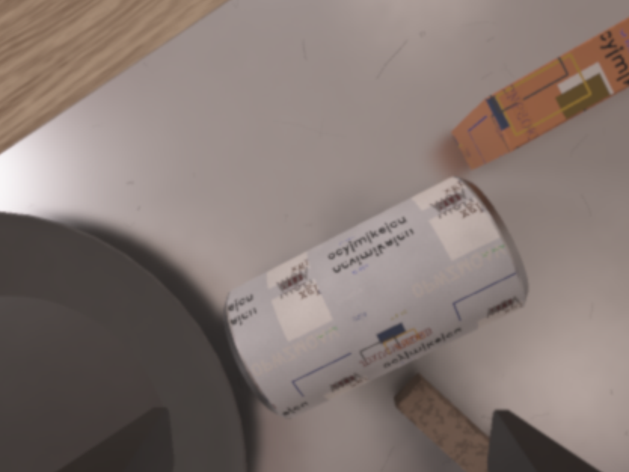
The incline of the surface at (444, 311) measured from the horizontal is 24°.
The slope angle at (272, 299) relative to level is 42°.
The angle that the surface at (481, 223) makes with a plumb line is 69°.
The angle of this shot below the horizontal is 85°.
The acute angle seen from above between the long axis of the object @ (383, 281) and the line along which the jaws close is 27°.
